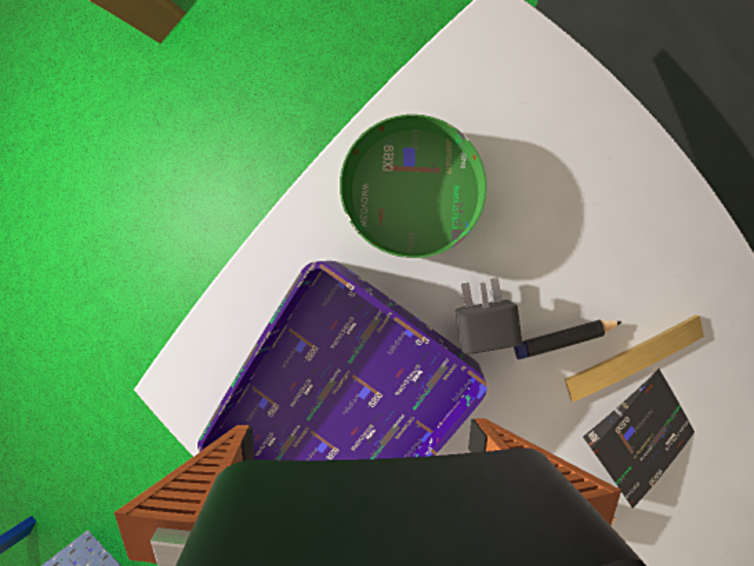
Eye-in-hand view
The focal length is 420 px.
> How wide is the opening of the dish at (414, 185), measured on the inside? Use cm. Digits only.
10.0
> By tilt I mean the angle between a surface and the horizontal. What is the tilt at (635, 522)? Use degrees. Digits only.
0
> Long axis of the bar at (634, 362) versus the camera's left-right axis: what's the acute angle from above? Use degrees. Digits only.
24
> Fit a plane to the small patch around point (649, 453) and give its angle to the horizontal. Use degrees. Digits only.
16
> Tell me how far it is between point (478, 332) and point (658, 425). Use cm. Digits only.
19.5
